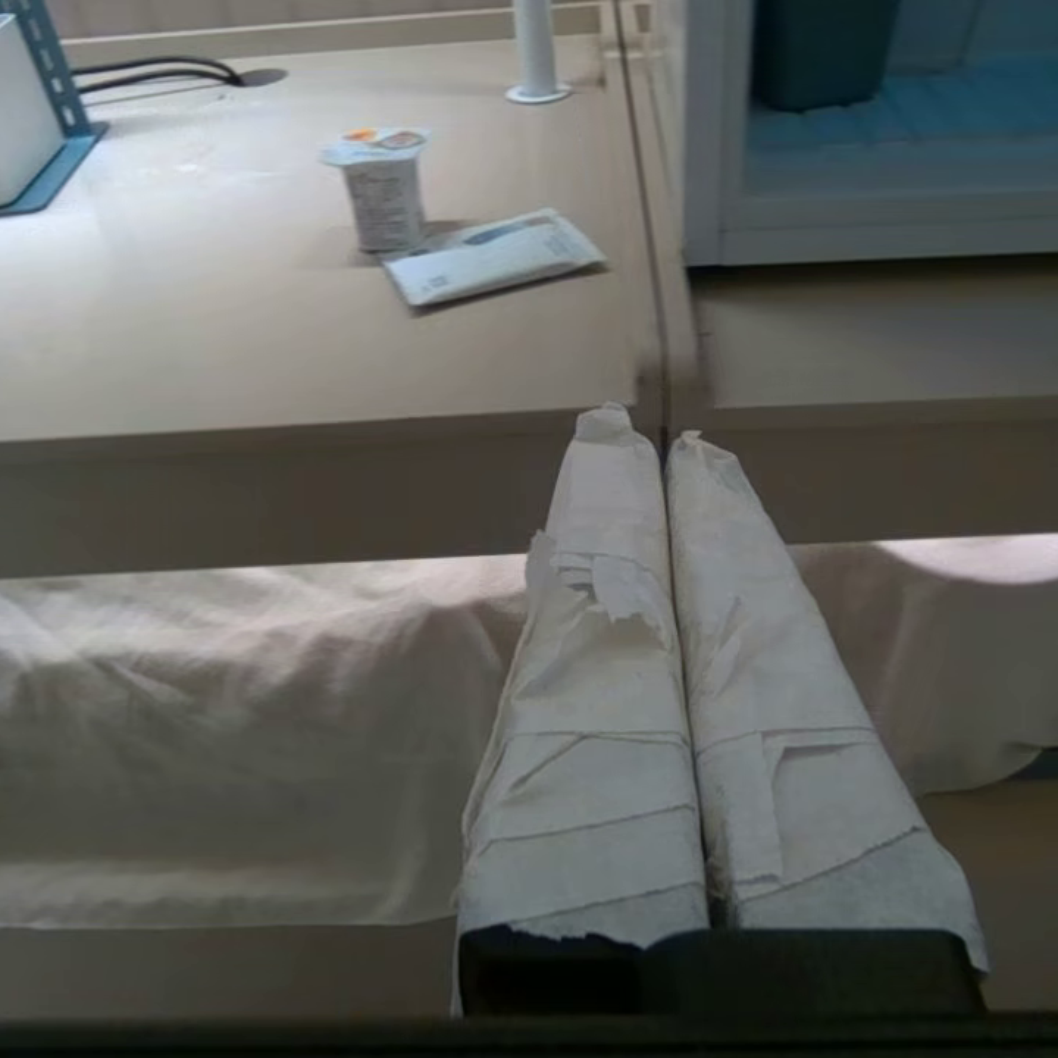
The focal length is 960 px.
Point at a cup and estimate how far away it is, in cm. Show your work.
Position in the image: (382, 182)
Edge pixels: (374, 130), (374, 254)
Apparent size = 254 - 130 = 124 px
True size ≈ 7.7 cm
Distance from the camera = focal length · true size / apparent size = 960 · 7.7 / 124 = 59.6 cm
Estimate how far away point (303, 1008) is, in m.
0.912
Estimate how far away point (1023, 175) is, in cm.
52.7
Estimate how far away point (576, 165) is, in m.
0.712
